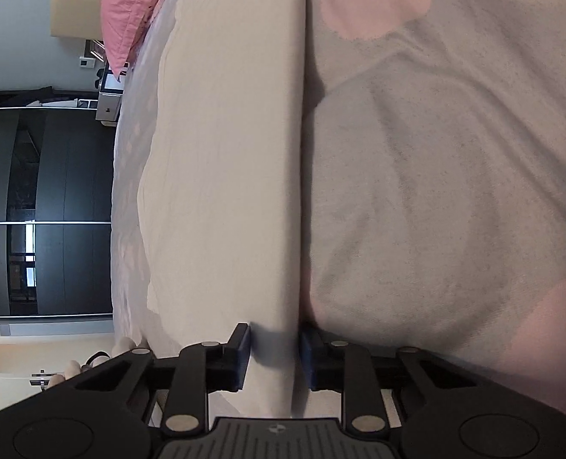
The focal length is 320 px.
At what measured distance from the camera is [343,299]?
124mm

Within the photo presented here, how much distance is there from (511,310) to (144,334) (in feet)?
1.904

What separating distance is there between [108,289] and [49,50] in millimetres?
1745

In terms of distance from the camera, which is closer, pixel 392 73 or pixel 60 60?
pixel 392 73

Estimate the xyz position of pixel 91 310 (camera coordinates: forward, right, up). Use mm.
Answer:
(1956, -1391, -563)

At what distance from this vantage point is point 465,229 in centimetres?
8.4

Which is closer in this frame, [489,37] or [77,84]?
[489,37]

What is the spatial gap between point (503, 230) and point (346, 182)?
0.066 metres

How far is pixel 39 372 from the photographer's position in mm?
1450

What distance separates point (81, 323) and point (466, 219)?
241.1cm

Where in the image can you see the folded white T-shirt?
(223, 175)

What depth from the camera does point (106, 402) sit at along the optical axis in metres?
0.056

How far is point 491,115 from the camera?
0.076 metres

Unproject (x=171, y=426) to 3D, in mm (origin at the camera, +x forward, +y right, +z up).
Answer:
(54, -23, -40)

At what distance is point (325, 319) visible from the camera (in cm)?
13.2

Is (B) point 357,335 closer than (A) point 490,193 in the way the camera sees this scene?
No

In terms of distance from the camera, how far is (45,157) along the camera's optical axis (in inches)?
71.04

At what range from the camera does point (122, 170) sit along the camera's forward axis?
91.0cm

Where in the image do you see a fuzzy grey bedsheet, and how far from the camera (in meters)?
(465, 162), 0.084 meters
